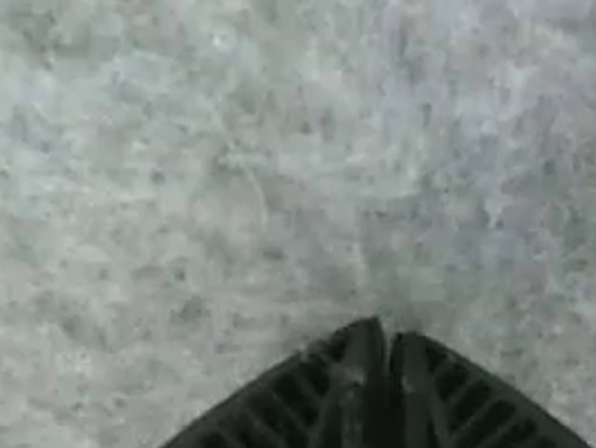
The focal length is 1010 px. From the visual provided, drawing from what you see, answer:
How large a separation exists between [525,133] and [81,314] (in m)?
0.056

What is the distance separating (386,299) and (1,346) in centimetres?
4.4

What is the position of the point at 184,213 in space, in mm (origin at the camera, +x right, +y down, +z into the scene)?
(-13, -1, 120)

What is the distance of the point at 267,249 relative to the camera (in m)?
0.120

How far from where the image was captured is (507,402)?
10.5 centimetres

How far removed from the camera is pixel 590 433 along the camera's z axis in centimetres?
12.6

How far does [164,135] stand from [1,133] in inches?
0.70

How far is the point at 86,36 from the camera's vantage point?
0.116 metres

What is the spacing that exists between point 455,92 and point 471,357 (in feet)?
0.106

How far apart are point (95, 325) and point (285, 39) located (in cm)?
4.0

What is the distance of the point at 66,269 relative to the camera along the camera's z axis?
0.121m

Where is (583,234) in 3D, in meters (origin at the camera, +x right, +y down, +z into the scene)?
(0.034, 0.001, 0.120)

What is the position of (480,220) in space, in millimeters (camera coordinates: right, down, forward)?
(22, 0, 119)

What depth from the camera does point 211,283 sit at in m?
0.121

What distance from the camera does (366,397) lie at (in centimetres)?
11.0

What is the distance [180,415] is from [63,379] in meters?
0.014

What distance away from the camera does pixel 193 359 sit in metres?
0.123

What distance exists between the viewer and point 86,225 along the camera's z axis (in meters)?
0.120
